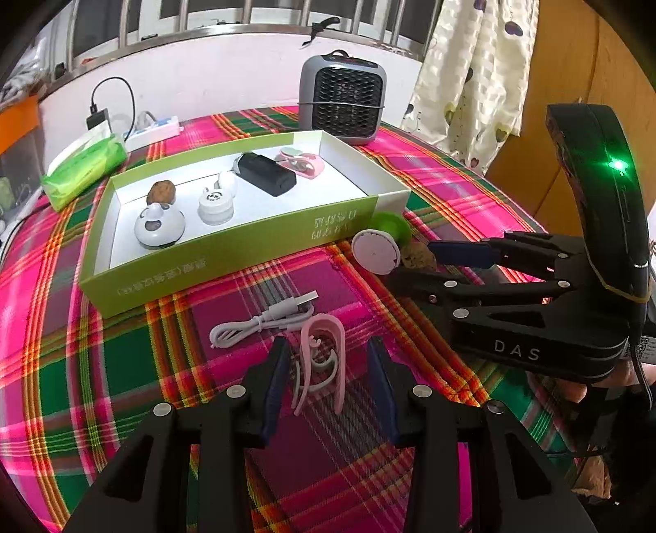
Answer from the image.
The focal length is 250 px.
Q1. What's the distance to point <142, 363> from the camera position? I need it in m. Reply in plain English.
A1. From the viewpoint of this photo, point <142, 363> is 0.106 m away.

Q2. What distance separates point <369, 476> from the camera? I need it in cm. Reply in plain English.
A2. Measured from the camera, point <369, 476> is 8.9 cm away.

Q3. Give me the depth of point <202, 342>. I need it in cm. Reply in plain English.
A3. Point <202, 342> sits 12.2 cm from the camera.

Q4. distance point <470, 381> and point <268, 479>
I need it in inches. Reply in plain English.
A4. The real-world distance between point <470, 381> and point <268, 479> is approximately 4.8 in.

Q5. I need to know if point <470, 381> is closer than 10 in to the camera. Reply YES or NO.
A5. YES

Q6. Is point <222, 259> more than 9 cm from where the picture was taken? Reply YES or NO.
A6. YES

